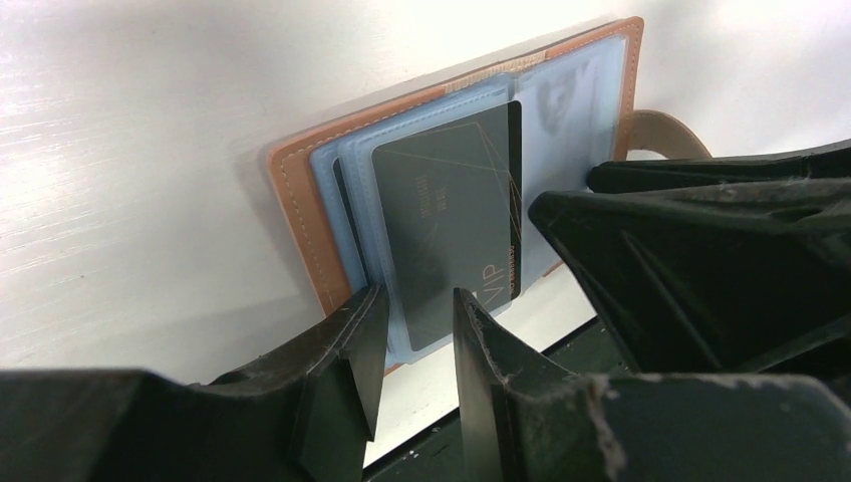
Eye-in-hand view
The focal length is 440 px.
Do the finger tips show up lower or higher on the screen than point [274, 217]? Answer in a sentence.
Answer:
The finger tips are lower in the image.
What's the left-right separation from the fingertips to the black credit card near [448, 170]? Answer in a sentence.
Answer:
Measured left/right from the fingertips, the black credit card near [448, 170] sits 0.4 inches to the right.
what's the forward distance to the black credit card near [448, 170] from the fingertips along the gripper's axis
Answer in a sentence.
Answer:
The forward offset of the black credit card near [448, 170] from the gripper's fingertips along the gripper's axis is 1.0 inches.
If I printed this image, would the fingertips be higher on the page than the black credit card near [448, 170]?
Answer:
No.
